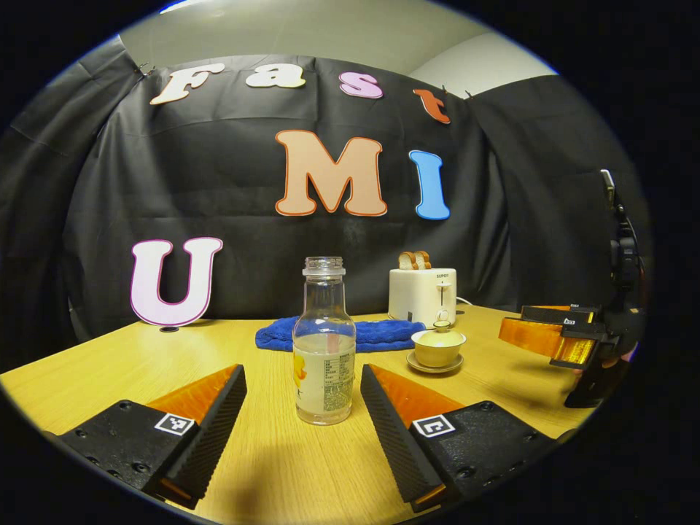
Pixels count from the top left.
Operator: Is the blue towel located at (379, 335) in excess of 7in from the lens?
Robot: yes
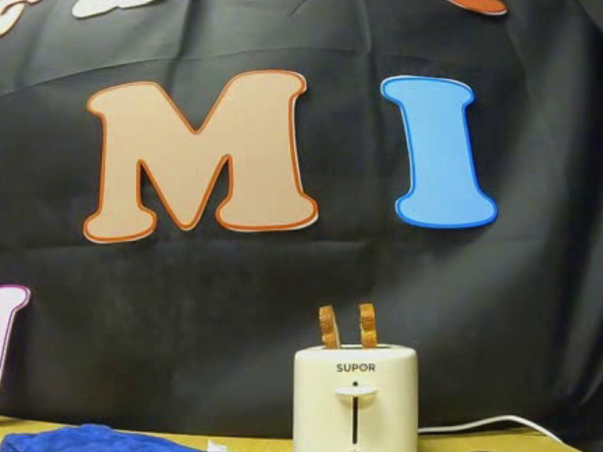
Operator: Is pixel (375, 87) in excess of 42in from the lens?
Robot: no
